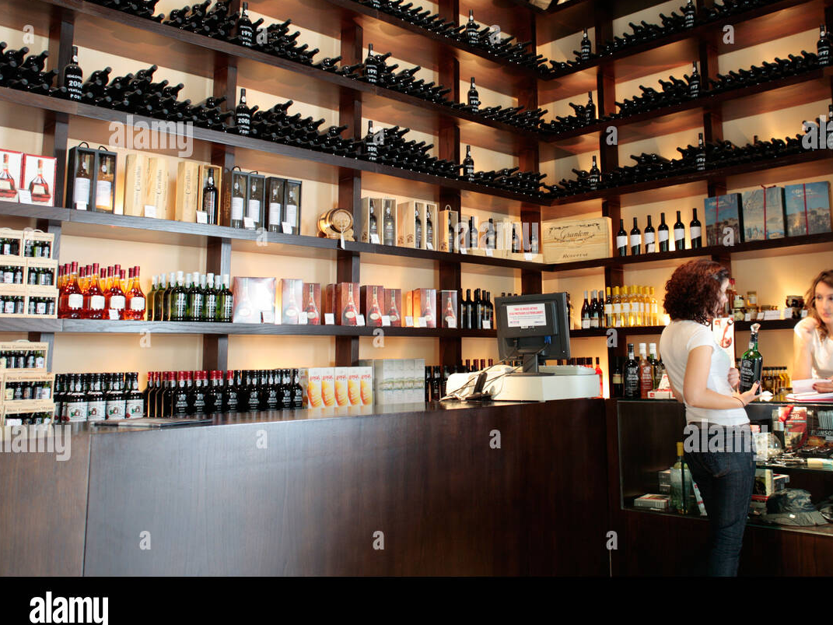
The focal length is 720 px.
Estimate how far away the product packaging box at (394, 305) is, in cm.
466.4
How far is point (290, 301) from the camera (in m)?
4.13
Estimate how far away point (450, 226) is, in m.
5.12
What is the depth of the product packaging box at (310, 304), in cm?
427.3
